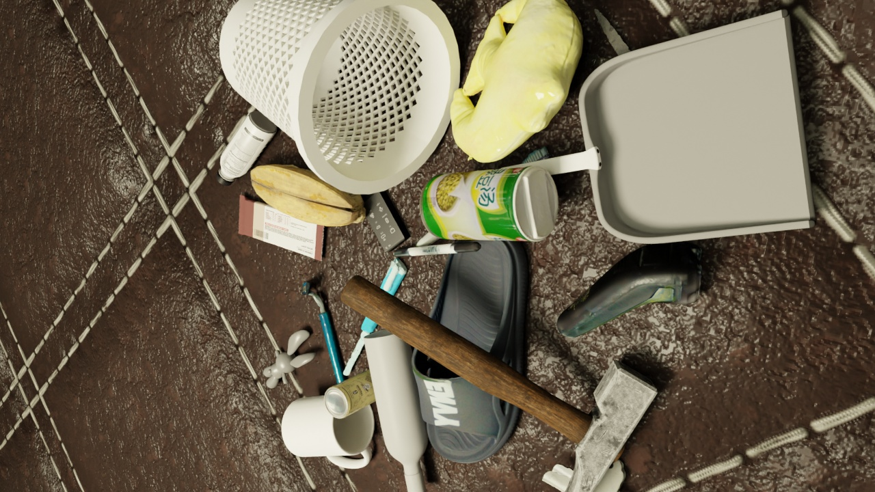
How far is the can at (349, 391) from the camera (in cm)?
74.4
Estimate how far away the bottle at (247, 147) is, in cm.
82.8
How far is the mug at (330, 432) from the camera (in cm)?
79.1
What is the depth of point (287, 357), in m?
0.83
